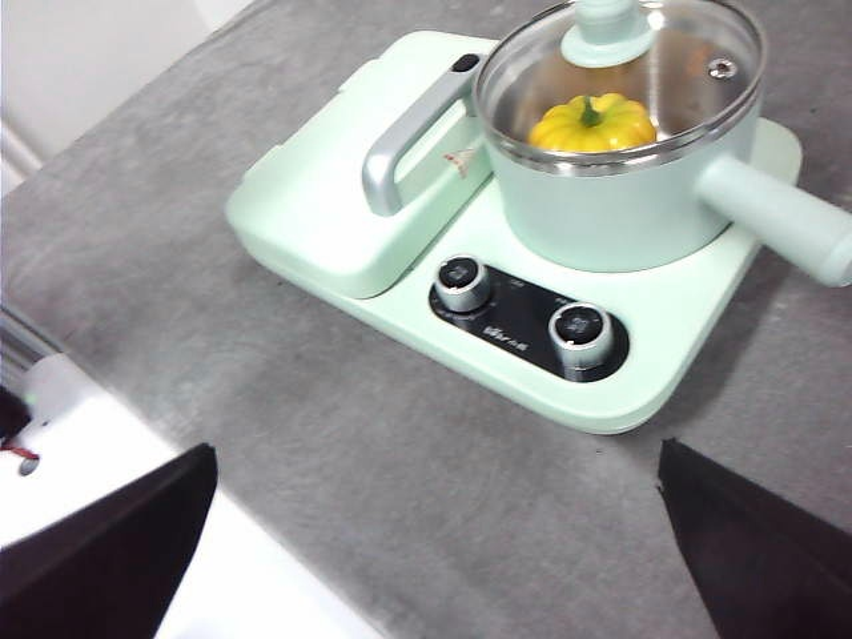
wrist frame vert delta from the gripper axis to the pumpkin at [593, 124]: up 4.9 centimeters
the pumpkin at [593, 124] observed depth: 36.9 centimeters
the pumpkin at [593, 124] sideways correction: right 9.6 centimeters
